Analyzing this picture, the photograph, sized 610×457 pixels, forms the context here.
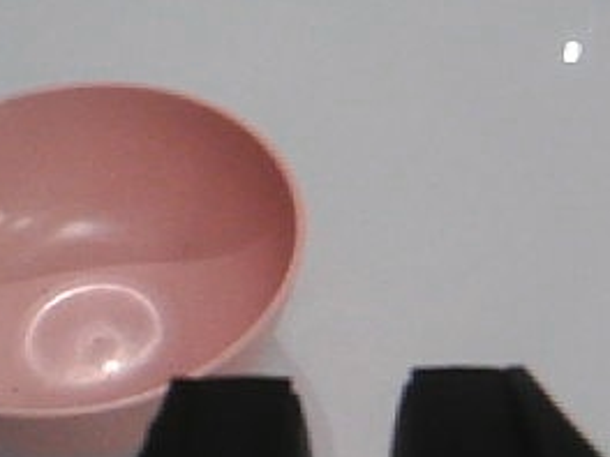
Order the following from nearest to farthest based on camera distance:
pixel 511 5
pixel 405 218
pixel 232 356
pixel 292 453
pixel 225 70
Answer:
pixel 292 453 → pixel 232 356 → pixel 405 218 → pixel 225 70 → pixel 511 5

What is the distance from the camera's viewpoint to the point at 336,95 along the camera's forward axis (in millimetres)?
478

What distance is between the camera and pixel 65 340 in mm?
373

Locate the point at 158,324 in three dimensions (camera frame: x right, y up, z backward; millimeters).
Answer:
(-48, -31, -377)

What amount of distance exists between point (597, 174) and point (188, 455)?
14.70 inches

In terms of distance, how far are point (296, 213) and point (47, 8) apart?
226mm

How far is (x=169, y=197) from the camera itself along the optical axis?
1.293 feet

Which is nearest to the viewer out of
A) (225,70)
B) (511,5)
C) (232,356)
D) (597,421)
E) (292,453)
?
(292,453)

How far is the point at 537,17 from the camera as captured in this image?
0.522m

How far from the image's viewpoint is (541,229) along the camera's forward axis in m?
0.426

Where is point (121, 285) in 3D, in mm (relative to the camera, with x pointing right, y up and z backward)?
(-62, -19, -386)

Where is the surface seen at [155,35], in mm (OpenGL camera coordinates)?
(-67, 86, -505)

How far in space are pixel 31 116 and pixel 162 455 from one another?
0.299 metres

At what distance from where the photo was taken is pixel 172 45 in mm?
500

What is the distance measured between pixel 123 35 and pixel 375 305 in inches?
7.41

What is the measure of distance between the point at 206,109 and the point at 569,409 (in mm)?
154

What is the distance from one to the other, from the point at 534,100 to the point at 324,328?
156 mm

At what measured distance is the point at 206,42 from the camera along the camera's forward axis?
50.2 cm

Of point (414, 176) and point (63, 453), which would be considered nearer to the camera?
point (63, 453)

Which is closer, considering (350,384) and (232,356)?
(232,356)

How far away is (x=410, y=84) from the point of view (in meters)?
0.484

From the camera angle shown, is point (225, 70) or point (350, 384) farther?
point (225, 70)

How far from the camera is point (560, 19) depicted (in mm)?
521
